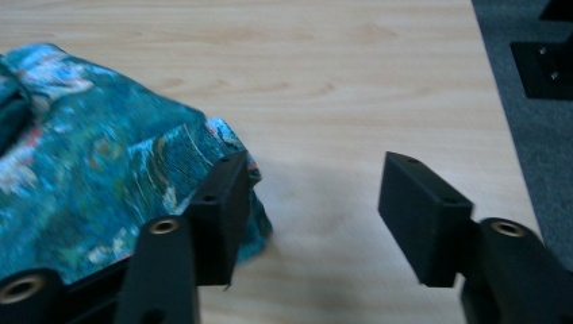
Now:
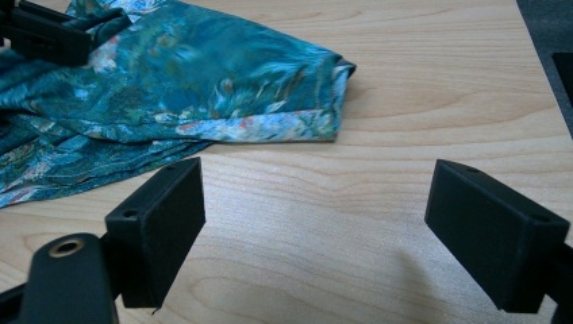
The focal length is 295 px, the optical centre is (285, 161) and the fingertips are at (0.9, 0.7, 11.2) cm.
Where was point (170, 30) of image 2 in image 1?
[112, 133]
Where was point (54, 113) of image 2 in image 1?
out of view
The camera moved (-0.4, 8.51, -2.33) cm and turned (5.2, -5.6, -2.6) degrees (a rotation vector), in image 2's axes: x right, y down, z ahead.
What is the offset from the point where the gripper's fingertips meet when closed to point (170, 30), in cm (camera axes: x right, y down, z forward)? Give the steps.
Match in image 1: (112, 133)
Lens distortion: small
Without the rotation = (112, 133) rotated by (-5.2, 5.6, 2.6) degrees = (150, 154)
Shift in y = 154 - 30 = 124 px
Pixels from centre = 154 - 161 = -7 px
Depth = (focal length * move down - pixels from centre * move ahead) / shift = (295 * 8.51 - (-7) * (-2.33)) / 124 = (2510.45 - 16.31) / 124 = 2494.14 / 124 = 20.1 cm
Right of the camera = (x - centre x) * depth / focal length = (170 - 285) * 20.1 / 295 = -7.8 cm
Down from the camera = (y - centre y) * depth / focal length = (30 - 161) * 20.1 / 295 = -8.9 cm
From the fingertips = (right, down, depth) - fingertips = (-7.8, -8.9, 20.1) - (0.9, 0.7, 11.2) = (-8.7, -9.6, 8.9) cm
Between the fingers? no
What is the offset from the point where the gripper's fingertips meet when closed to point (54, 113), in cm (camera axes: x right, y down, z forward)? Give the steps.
Match in image 1: out of view, so can't triangulate
Depth by eye: about 18.4 cm
Right of the camera: about -14.6 cm
Down from the camera: about -3.1 cm
From the fingertips = (right, down, depth) - fingertips = (-14.6, -3.1, 18.4) - (0.9, 0.7, 11.2) = (-15.5, -3.8, 7.2) cm
Between the fingers? no
